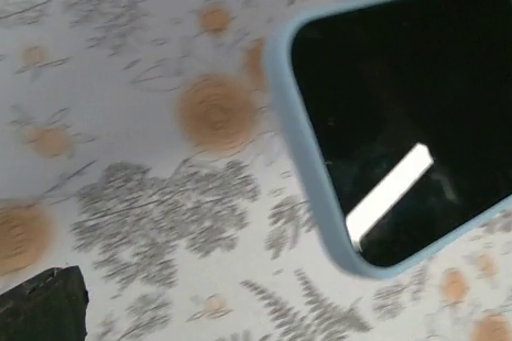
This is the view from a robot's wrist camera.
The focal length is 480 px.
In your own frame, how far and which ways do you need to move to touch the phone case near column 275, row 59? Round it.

1 centimetre to the left, 4 centimetres up and 4 centimetres forward

